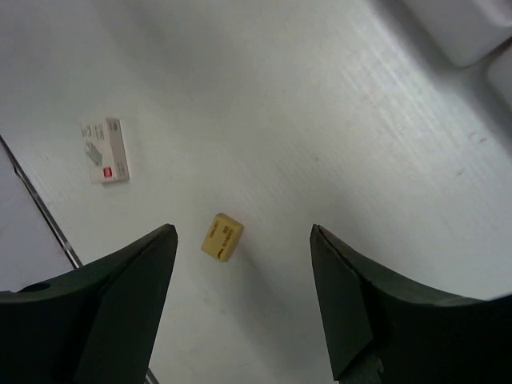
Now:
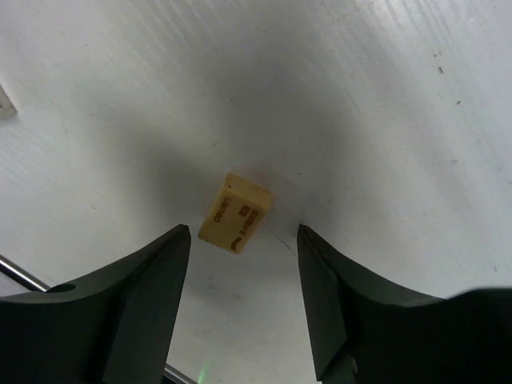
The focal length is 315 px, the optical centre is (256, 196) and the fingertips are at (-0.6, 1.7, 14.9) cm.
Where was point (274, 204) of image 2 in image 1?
[244, 232]
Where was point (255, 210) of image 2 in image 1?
[231, 229]
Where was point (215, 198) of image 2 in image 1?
[212, 222]
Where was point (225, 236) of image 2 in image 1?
[214, 248]
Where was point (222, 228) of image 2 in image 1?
[213, 242]
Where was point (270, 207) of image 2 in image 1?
[241, 230]
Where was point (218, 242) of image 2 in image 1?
[211, 253]
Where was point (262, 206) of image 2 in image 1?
[236, 227]
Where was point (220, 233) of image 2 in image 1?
[212, 245]
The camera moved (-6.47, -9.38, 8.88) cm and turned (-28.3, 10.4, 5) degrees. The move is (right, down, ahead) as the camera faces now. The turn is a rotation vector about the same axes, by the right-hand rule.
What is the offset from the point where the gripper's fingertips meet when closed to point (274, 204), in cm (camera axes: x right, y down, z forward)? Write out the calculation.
Match in image 1: (244, 232)
Lens distortion: small
Corrected for the turn = (244, 232) rotated by (28.3, -10.4, -5) degrees = (178, 73)
Shift in y = 73 - 204 = -131 px
Pixels from centre = 73 - 196 = -123 px
Depth = (focal length * move down - pixels from centre * move ahead) / shift = (315 * (-9.38) - (-123) * 8.88) / (-131) = (-2954.7 - (-1092.24)) / (-131) = -1862.46 / (-131) = 14.2 cm
Right of the camera = (x - centre x) * depth / focal length = (274 - 256) * 14.2 / 315 = 0.8 cm
Down from the camera = (y - centre y) * depth / focal length = (204 - 196) * 14.2 / 315 = 0.4 cm
Offset = (right, down, depth) - fingertips = (0.8, 0.4, 14.2) - (-0.6, 1.7, 14.9) = (1.4, -1.3, -0.7) cm
Would closing now pinch that exact spot? maybe
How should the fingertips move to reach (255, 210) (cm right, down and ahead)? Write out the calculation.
Match in image 1: (231, 229)
Lens distortion: small
Corrected for the turn = (231, 229) rotated by (28.3, -10.4, -5) degrees = (163, 70)
Shift in y = 70 - 210 = -140 px
Pixels from centre = 70 - 196 = -126 px
Depth = (focal length * move down - pixels from centre * move ahead) / shift = (315 * (-9.38) - (-126) * 8.88) / (-140) = (-2954.7 - (-1118.88)) / (-140) = -1835.82 / (-140) = 13.1 cm
Right of the camera = (x - centre x) * depth / focal length = (255 - 256) * 13.1 / 315 = 0.0 cm
Down from the camera = (y - centre y) * depth / focal length = (210 - 196) * 13.1 / 315 = 0.6 cm
Offset = (right, down, depth) - fingertips = (0.0, 0.6, 13.1) - (-0.6, 1.7, 14.9) = (0.6, -1.1, -1.8) cm
Would closing now pinch that exact spot? no
